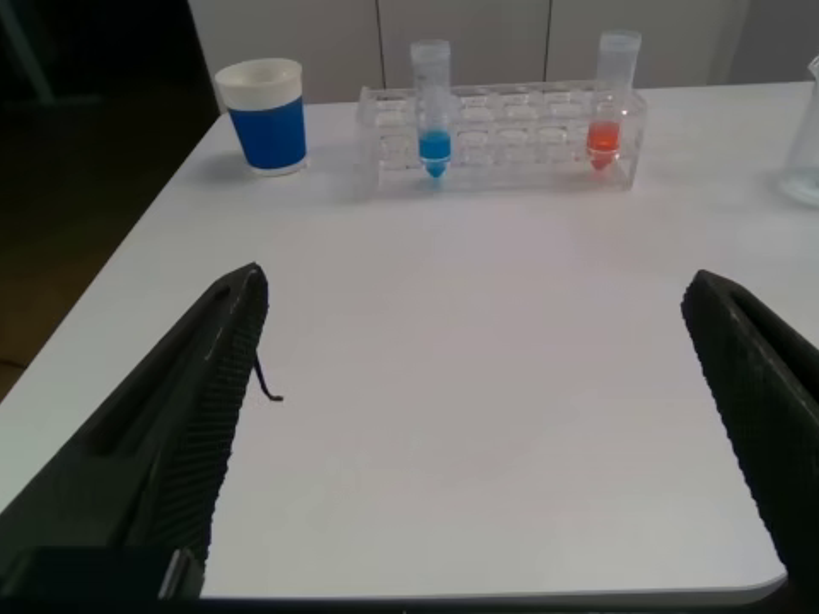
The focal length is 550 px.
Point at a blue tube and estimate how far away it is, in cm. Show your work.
Location: (434, 116)
Edges: (429, 41), (436, 177)
Size in pixels = √((436 - 429)² + (177 - 41)²) = 136 px
Actual size ≈ 11.0 cm
Depth = focal length × actual size / size in pixels = 550 × 11.0 / 136 = 44.5 cm
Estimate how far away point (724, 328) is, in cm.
9.9
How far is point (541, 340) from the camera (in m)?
0.350
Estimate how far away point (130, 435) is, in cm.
7.5
